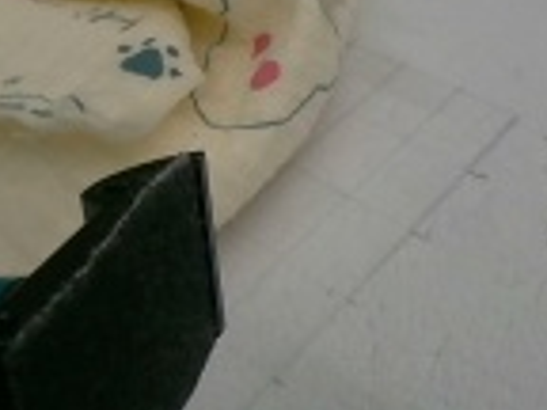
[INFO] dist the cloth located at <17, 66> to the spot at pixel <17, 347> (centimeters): 14.7
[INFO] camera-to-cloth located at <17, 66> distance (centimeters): 20.5
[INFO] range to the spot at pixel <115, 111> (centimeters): 19.1
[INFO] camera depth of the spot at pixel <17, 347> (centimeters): 7.0
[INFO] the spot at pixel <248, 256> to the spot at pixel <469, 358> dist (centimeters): 5.8
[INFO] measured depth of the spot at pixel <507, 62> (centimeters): 23.0
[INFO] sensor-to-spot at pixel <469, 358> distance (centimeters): 17.0
